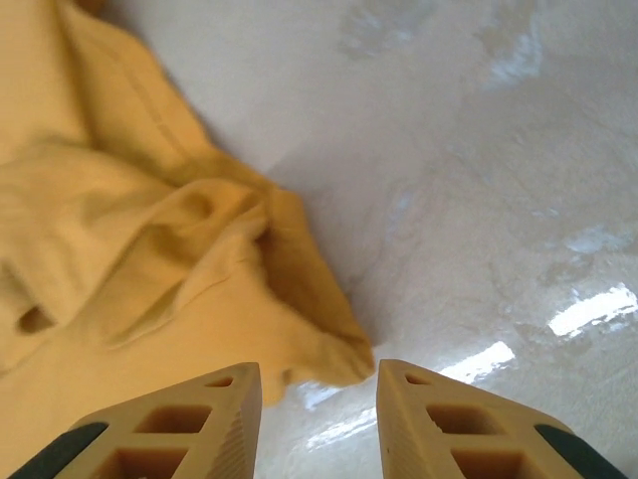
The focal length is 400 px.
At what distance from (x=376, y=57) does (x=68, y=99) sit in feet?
0.493

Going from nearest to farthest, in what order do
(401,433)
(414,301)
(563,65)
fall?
(401,433)
(563,65)
(414,301)

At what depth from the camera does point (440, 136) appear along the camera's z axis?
152 mm

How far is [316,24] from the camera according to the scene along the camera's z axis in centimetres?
16.1

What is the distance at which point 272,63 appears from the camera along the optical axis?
169 millimetres

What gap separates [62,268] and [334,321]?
0.417 feet

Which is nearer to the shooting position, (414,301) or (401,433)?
(401,433)

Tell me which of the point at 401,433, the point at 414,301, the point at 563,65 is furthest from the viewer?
the point at 414,301

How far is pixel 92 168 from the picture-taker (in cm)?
18.3

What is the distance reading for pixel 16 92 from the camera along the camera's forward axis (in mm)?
197

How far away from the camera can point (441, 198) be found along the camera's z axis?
15.6cm

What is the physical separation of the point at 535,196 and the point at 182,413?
13.6cm

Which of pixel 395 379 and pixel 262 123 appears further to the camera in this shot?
pixel 262 123

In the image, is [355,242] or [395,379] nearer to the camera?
[395,379]

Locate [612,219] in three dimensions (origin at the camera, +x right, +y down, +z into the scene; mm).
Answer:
(103, -7, 138)

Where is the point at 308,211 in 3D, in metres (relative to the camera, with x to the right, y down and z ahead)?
(-0.004, -0.012, 0.174)

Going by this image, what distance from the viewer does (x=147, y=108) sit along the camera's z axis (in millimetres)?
190

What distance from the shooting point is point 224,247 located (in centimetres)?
15.2

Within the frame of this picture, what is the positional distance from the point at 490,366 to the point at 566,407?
30 mm

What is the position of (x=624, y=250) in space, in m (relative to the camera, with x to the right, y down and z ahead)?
(0.107, 0.004, 0.138)

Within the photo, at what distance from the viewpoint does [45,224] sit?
18.2 centimetres

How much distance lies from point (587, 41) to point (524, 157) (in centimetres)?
4.1

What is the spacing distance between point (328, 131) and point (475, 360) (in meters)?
0.112
